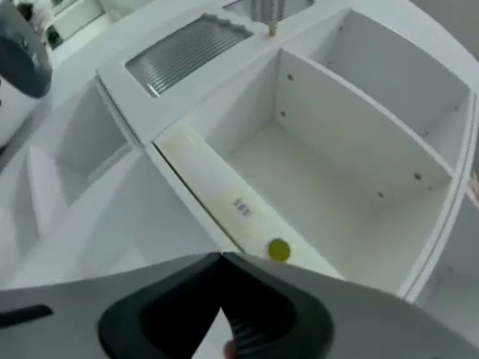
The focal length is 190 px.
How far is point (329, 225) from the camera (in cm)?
39.2
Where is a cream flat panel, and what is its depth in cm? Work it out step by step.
Position in the image: (214, 181)
Endpoints: (225, 232), (260, 196)
Size in the image = sqrt((260 - 225)^2 + (232 - 196)^2) = 50 px
Actual size ≈ 5.8 cm
Depth = focal length * actual size / size in the image = 190 * 5.8 / 50 = 22.0 cm
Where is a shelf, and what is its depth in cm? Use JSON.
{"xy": [330, 173], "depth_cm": 43.8}
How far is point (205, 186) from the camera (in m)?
0.238
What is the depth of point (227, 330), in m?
0.338
